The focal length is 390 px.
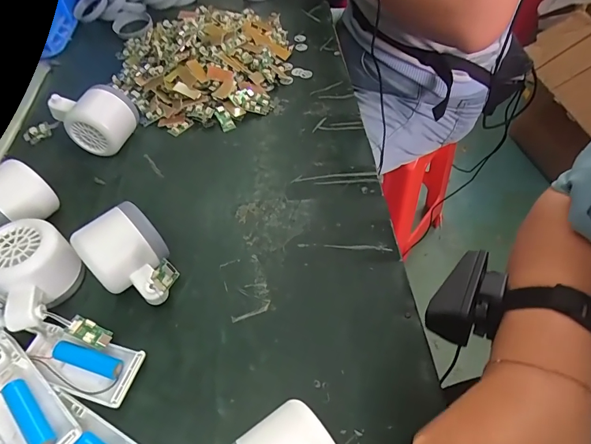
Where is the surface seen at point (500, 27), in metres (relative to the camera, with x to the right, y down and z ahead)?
(0.357, -0.339, 0.673)

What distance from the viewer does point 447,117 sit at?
0.717 m

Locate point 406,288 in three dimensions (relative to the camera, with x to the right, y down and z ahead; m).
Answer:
(0.091, 0.054, 0.315)

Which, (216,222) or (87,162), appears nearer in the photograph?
(216,222)

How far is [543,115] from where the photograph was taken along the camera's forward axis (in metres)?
1.064

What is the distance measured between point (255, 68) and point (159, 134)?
151mm

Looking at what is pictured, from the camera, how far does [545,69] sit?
110.9 centimetres

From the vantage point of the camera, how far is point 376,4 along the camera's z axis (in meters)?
0.613

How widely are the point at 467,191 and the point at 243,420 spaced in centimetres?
102.5

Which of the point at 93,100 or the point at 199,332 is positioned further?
the point at 93,100

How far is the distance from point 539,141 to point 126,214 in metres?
1.167

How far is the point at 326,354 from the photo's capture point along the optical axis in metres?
0.286

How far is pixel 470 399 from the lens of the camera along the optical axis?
21.7 cm

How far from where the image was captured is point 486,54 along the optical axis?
2.172ft

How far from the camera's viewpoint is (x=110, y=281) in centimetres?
29.4

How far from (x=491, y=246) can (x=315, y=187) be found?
3.194ft

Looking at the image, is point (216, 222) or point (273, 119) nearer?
point (216, 222)

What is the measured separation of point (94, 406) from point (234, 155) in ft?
0.875

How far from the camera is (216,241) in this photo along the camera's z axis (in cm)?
35.3

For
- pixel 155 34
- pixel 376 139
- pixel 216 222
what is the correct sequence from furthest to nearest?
pixel 376 139, pixel 155 34, pixel 216 222

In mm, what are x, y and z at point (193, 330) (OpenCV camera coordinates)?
(-80, 85, 301)

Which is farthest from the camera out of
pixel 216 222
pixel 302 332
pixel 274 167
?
pixel 274 167

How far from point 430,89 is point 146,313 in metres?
0.602
